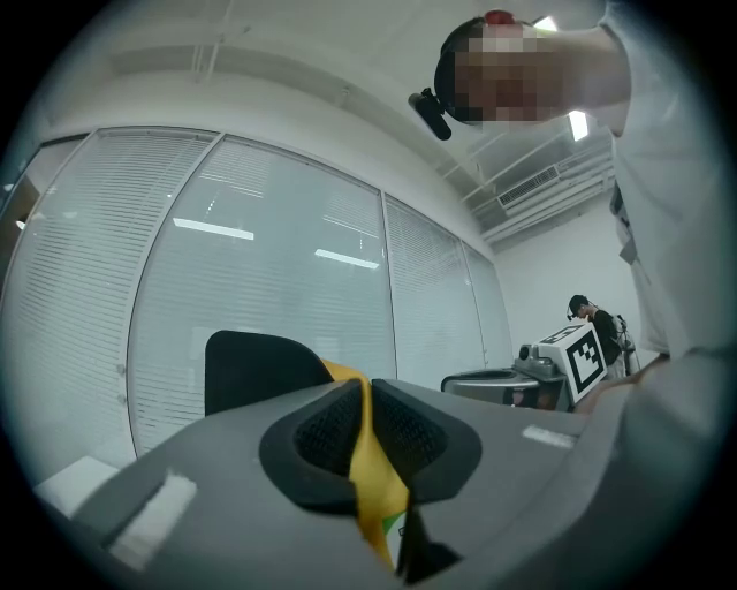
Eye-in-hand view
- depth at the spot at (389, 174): 1.29m
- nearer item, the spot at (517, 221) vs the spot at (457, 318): The spot at (457, 318)
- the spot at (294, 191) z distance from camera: 0.75m
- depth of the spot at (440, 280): 1.23m
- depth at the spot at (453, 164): 1.89m
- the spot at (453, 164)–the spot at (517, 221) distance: 1.19m
